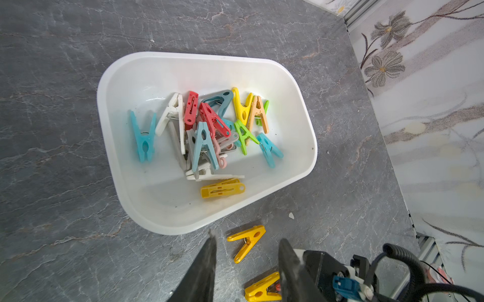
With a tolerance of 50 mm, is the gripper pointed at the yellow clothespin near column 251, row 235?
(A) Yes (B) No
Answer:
B
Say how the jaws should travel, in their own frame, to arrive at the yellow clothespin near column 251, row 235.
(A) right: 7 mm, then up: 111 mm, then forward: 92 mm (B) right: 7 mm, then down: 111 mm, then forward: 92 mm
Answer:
B
